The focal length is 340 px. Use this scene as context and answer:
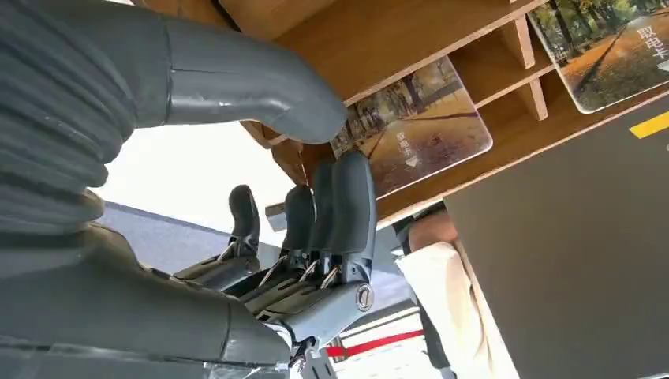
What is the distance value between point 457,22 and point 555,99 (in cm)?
6.1

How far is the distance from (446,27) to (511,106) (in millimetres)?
55

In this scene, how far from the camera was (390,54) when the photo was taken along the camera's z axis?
0.421ft

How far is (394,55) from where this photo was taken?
12.7 centimetres

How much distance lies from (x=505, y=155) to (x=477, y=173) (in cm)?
1.4

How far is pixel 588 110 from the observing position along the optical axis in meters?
0.119

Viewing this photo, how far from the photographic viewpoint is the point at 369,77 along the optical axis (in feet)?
0.418

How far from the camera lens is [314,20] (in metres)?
0.151

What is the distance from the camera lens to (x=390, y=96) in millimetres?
138

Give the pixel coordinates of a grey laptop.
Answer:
[576, 260]

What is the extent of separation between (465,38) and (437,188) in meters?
0.063

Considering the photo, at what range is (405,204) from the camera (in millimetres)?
158

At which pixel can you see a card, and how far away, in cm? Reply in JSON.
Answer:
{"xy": [418, 131], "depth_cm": 13.4}

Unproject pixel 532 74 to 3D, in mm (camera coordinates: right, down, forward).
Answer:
(75, -45, 128)

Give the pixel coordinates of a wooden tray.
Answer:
(379,32)

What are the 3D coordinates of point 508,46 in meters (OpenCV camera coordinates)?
(0.069, -0.058, 0.134)

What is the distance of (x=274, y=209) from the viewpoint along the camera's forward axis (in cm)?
41.5
